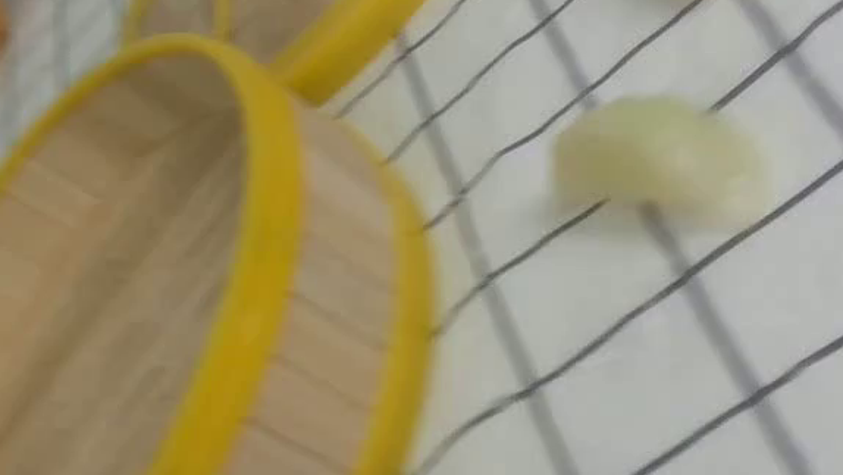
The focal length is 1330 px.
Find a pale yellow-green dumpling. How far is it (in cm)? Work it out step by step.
Location: (648, 150)
Edge pixels: (557, 142), (765, 170)
Size in pixels = √((765 - 557)² + (170 - 142)²) = 210 px
Real size ≈ 5.0 cm
Distance from the camera = focal length · real size / size in pixels = 1330 · 5.0 / 210 = 31.7 cm
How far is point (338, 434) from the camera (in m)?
0.35
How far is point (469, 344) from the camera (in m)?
0.36
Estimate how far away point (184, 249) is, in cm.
45.6
